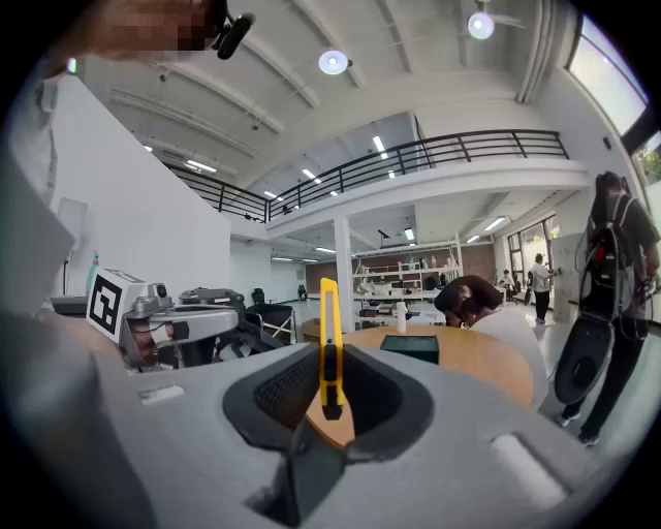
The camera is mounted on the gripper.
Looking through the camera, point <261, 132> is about thirteen feet away.
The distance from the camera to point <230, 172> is sixteen feet.
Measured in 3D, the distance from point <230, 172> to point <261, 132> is seven feet.
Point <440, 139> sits seven feet from the camera.
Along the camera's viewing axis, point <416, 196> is seven feet out.
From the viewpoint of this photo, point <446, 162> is seven feet away.
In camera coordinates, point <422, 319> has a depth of eight feet.
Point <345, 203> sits nine feet from the camera.
